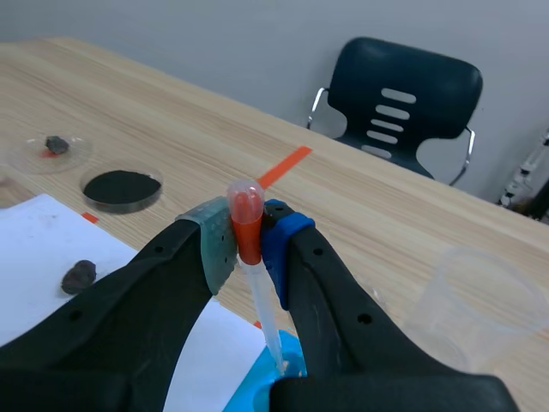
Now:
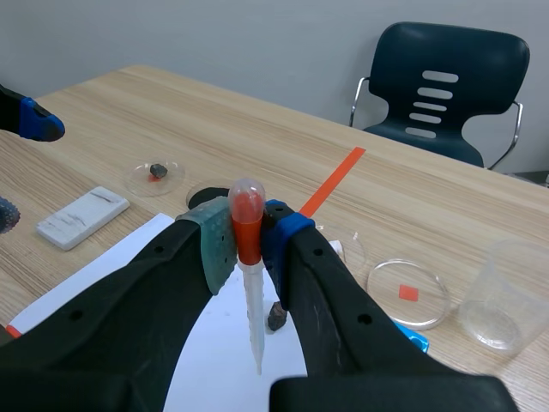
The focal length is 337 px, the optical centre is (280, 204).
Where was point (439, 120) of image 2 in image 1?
[395, 140]
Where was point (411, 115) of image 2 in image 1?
[368, 132]
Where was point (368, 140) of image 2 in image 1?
[317, 140]
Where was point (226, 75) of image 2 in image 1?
[180, 69]
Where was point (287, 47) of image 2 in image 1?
[247, 48]
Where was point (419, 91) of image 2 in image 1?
[378, 108]
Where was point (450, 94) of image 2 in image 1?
[407, 115]
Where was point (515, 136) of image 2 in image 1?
[466, 162]
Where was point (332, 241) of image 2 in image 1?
hidden
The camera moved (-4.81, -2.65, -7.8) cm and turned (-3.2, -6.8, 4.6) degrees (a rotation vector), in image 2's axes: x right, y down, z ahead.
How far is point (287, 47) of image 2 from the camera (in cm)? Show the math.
Same point in image 1: (247, 48)
Lens distortion: small
With the camera's turn undone = (247, 48) rotated by (3.2, 6.8, -4.6) degrees = (273, 27)
Parallax in y = 27 - 47 = -20 px
Pixels from centre = 27 - 204 = -177 px
Depth = (focal length * move down - pixels from centre * move ahead) / parallax = (337 * (-2.65) - (-177) * (-7.8)) / (-20) = (-893.05 - 1380.6) / (-20) = -2273.65 / (-20) = 113.7 cm
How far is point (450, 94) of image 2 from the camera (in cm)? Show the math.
Same point in image 1: (407, 115)
Lens distortion: small
With the camera's turn undone = (407, 115) rotated by (3.2, 6.8, -4.6) degrees = (449, 77)
Parallax in y = 77 - 94 = -17 px
Pixels from centre = 77 - 204 = -127 px
Depth = (focal length * move down - pixels from centre * move ahead) / parallax = (337 * (-2.65) - (-127) * (-7.8)) / (-17) = (-893.05 - 990.6) / (-17) = -1883.65 / (-17) = 110.8 cm
